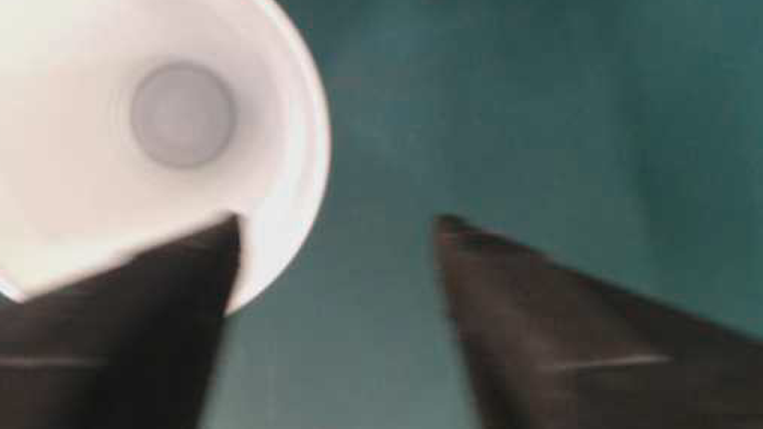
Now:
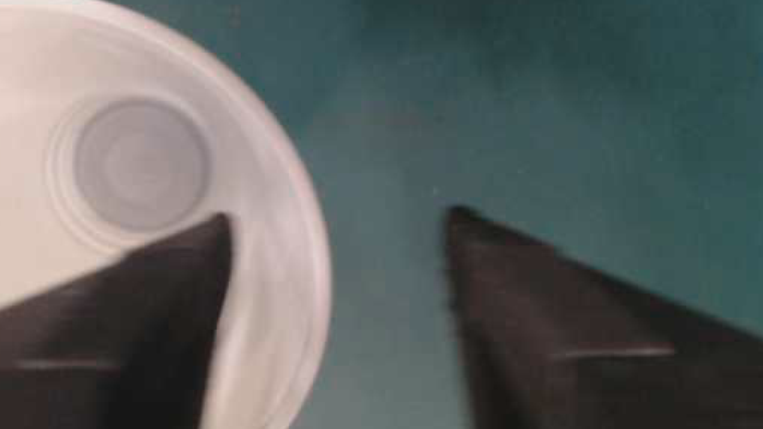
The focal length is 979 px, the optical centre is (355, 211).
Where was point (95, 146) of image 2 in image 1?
[148, 101]
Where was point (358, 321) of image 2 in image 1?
[349, 249]
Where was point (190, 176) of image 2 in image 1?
[220, 127]
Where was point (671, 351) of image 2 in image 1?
on the gripper
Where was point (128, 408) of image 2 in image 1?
on the gripper
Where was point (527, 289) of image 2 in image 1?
on the gripper
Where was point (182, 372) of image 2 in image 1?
on the gripper
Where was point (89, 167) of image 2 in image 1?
[142, 118]
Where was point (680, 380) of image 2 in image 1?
on the gripper
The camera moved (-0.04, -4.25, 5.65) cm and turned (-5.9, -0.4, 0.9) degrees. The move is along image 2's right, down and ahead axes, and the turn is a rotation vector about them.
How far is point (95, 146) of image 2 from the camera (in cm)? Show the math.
Same point in image 1: (148, 101)
Lens distortion: small
With the camera's turn undone = (148, 101) rotated by (5.9, 0.4, -0.9) degrees = (149, 1)
Parallax in y = 1 - 146 = -145 px
Pixels from centre = 1 - 211 = -210 px
Depth = (focal length * move down - pixels from centre * move ahead) / parallax = (979 * (-4.25) - (-210) * 5.65) / (-145) = (-4160.75 - (-1186.5)) / (-145) = -2974.25 / (-145) = 20.5 cm
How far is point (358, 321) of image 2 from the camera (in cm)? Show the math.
Same point in image 1: (349, 249)
Lens distortion: small
With the camera's turn undone = (349, 249) rotated by (5.9, 0.4, -0.9) degrees = (356, 148)
Parallax in y = 148 - 321 = -173 px
Pixels from centre = 148 - 211 = -63 px
Depth = (focal length * move down - pixels from centre * move ahead) / parallax = (979 * (-4.25) - (-63) * 5.65) / (-173) = (-4160.75 - (-355.95)) / (-173) = -3804.8 / (-173) = 22.0 cm
